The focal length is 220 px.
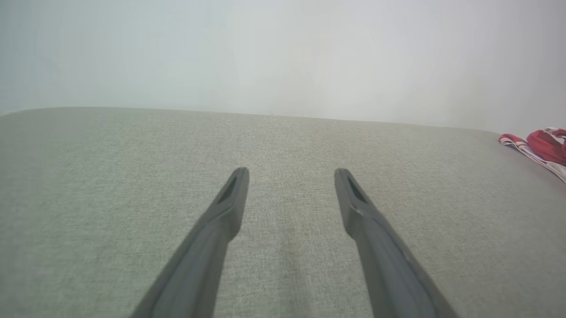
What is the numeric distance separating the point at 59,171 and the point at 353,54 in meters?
0.573

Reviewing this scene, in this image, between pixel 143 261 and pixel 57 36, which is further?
pixel 57 36

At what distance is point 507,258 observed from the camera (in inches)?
7.09

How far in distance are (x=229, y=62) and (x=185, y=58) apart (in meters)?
0.093

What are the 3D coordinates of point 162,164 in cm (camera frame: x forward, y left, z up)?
(21.2, 12.2, 0.4)

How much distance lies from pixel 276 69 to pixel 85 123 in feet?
1.247

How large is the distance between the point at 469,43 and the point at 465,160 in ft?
1.502

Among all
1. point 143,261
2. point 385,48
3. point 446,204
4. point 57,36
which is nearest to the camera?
point 143,261

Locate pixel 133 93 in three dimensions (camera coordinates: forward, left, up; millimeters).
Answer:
(468, 338, 170)

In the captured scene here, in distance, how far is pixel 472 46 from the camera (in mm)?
550

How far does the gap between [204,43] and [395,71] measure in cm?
48.3

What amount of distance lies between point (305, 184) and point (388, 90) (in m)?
0.513

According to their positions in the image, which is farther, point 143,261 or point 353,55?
point 353,55

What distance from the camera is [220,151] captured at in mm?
243

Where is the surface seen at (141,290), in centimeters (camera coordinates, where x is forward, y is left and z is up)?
(12.3, 8.5, -7.4)

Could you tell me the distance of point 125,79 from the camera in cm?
44.9

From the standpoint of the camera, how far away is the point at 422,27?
501 mm

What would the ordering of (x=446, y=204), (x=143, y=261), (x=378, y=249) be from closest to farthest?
(x=378, y=249) < (x=143, y=261) < (x=446, y=204)

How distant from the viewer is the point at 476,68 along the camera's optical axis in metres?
0.593

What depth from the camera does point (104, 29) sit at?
39.2 cm

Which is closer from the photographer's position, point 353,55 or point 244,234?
point 244,234

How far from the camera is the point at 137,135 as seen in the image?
0.827 ft

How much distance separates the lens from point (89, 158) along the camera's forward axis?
20.8cm
